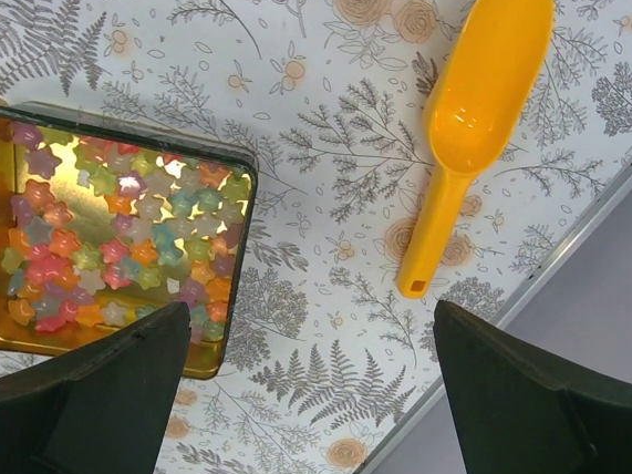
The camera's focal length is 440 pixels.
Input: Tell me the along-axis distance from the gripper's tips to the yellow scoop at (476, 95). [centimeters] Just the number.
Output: 18.9
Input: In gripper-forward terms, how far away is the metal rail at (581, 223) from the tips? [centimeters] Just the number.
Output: 17.7
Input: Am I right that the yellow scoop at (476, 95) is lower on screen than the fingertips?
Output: no
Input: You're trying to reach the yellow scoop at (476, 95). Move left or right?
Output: right
